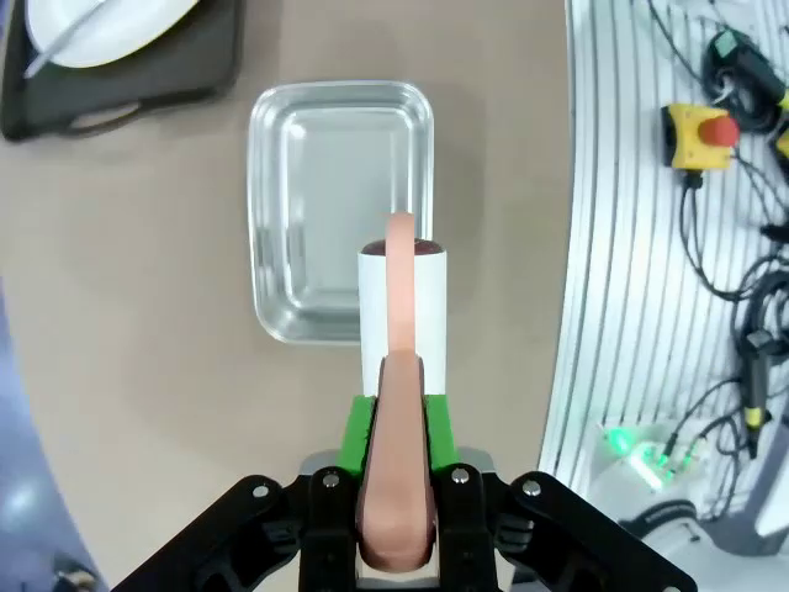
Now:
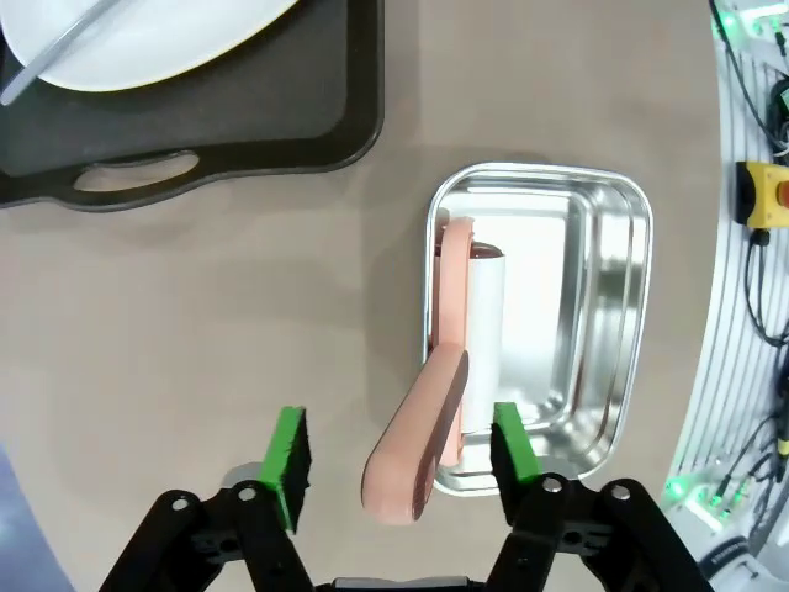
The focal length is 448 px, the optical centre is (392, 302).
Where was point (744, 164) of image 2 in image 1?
[667, 108]
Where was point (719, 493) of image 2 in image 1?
[666, 453]
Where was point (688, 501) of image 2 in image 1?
[632, 457]
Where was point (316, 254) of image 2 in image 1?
[210, 164]
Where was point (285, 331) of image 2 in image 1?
[190, 219]
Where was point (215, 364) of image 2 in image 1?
[146, 245]
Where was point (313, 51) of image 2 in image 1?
[212, 30]
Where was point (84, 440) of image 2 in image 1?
[62, 311]
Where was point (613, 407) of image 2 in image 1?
hidden
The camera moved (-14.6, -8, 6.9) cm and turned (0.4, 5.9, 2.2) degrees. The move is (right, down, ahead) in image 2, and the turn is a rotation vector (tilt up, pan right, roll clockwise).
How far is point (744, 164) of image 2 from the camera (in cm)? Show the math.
Same point in image 1: (667, 108)
Lens distortion: too large to triangulate
Depth ≈ 40.6 cm
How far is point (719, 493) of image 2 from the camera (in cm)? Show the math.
Same point in image 1: (666, 453)
Lens distortion: too large to triangulate
Depth ≈ 49.5 cm
